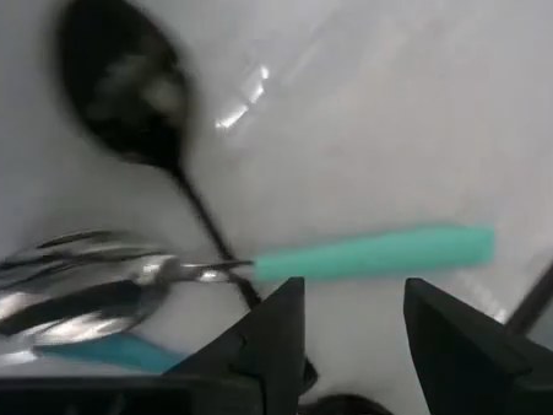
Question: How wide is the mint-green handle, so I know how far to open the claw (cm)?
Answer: Approximately 1.9 centimeters.

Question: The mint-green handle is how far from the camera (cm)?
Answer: Depth: 17.7 centimeters.

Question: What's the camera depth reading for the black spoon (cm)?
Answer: About 12.3 centimeters from the camera.

